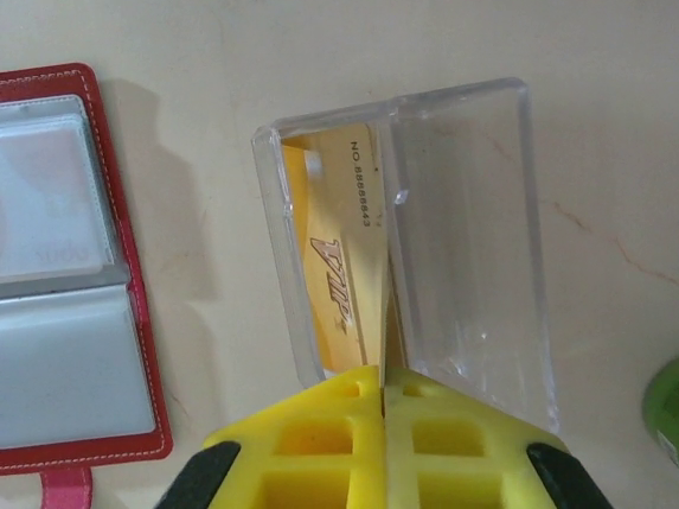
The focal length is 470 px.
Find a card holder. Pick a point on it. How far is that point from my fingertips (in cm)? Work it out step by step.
Where the fingertips would meet: at (383, 391), depth ~ 9.4 cm
Card holder: at (83, 402), depth ~ 18.3 cm
Forward = object depth - fingertip depth = 18.3 - 9.4 = 8.9 cm
Right of the fingertips ~ -11.8 cm
Down from the fingertips ~ 3.7 cm
Total distance = sqrt(forward**2 + right**2 + down**2) = sqrt(8.9**2 + (-11.8)**2 + 3.7**2) = 15.2 cm
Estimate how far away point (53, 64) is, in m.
0.169
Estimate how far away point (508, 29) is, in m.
0.166
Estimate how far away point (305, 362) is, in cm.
18.9
